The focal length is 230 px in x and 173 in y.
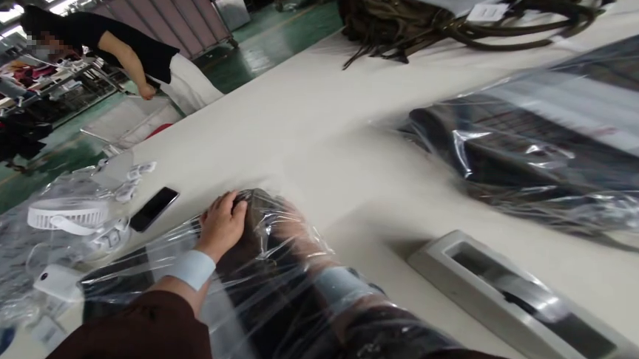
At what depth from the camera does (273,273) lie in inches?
13.07

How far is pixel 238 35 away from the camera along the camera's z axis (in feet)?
10.903

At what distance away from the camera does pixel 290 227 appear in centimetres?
39.3

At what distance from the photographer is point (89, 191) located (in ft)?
2.091

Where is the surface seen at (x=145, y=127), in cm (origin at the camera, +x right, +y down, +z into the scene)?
(-121.8, -49.3, 131.9)

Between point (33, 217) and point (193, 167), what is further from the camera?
point (193, 167)

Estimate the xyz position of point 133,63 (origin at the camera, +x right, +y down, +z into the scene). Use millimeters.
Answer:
(-847, -732, 809)

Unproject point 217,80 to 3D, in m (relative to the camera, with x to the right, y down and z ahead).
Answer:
(-1.679, -2.272, 3.456)

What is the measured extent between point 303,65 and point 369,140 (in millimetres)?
593

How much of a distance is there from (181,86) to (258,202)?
1122mm

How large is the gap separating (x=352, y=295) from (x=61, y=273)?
2.182 ft

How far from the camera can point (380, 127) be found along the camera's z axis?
0.609 metres

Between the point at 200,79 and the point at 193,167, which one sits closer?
the point at 193,167

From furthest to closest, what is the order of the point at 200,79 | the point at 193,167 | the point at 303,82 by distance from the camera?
the point at 200,79
the point at 303,82
the point at 193,167

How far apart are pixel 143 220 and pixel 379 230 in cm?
57.9

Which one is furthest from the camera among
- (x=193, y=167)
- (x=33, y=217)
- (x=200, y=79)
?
(x=200, y=79)

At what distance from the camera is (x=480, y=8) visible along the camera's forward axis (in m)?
0.736

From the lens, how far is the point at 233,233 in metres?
0.341

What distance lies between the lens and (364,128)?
2.021 ft

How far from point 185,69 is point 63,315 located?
131.6 centimetres

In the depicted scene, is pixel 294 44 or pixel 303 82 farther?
pixel 294 44

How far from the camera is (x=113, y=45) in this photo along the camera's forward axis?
72.2 centimetres

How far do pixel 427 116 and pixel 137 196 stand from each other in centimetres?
78.9
